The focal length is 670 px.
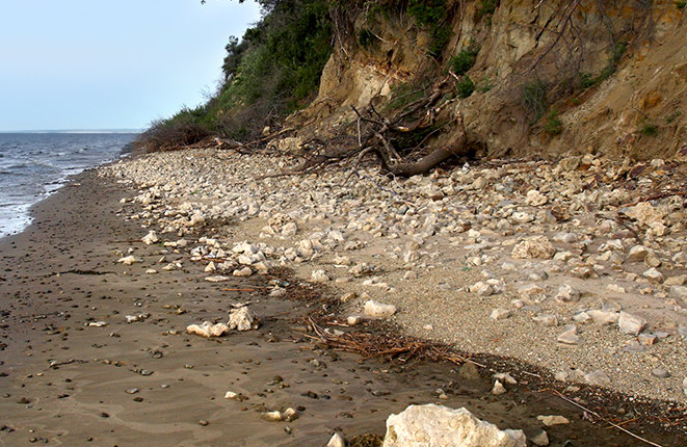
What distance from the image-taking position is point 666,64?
10540 millimetres

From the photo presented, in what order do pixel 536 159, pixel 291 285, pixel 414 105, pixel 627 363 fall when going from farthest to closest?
1. pixel 414 105
2. pixel 536 159
3. pixel 291 285
4. pixel 627 363

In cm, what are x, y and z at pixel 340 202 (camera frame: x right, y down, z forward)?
(-7, -35, 1067)

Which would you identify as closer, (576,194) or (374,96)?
(576,194)

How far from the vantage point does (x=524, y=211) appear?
8.42 meters

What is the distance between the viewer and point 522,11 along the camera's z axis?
45.7 ft

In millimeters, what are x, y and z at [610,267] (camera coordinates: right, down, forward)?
(2331, 383, 6130)

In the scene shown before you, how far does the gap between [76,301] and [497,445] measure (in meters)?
4.95

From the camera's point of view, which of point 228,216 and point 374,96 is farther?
point 374,96

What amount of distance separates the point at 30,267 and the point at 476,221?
18.5ft

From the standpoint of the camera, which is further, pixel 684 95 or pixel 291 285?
pixel 684 95

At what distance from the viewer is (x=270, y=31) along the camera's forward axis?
27435mm

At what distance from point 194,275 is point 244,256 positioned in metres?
0.66

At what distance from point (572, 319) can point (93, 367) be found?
3562 mm

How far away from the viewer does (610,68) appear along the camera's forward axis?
11.8 m

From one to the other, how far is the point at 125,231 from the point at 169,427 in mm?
7293

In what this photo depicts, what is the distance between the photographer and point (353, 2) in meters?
19.7

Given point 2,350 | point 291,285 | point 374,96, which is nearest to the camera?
point 2,350

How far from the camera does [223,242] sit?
9002 millimetres

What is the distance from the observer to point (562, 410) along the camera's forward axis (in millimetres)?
4000

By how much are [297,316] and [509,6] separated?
10.7 m

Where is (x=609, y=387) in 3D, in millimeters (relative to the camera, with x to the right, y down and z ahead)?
(1592, 985, 4221)

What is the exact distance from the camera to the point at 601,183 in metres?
9.48
